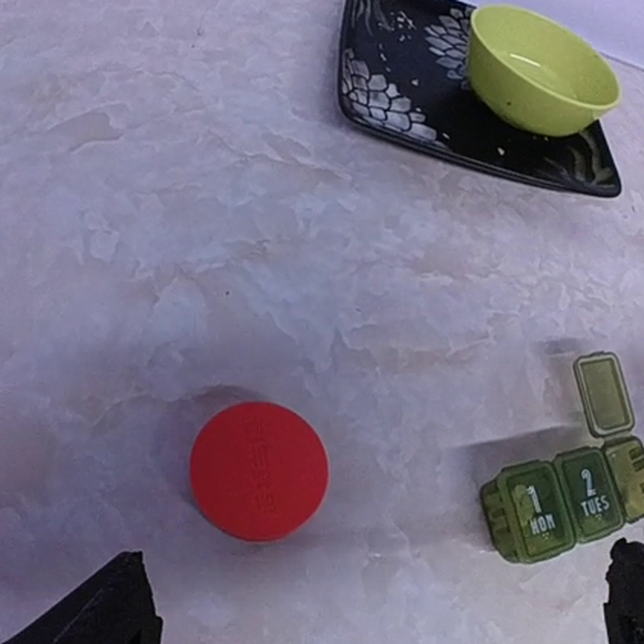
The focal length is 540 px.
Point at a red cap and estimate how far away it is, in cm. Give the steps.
Pixel: (257, 455)
Opposite edges: (190, 471), (328, 471)
Apparent span = 328 - 190 = 138 px
Physical span ~ 5.0 cm
Distance = focal length * physical span / apparent span = 540 * 5.0 / 138 = 19.6 cm
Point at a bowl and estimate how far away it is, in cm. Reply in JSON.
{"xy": [557, 98], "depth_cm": 28.5}
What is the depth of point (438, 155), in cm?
28.9
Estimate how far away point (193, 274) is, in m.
0.234
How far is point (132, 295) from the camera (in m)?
0.220
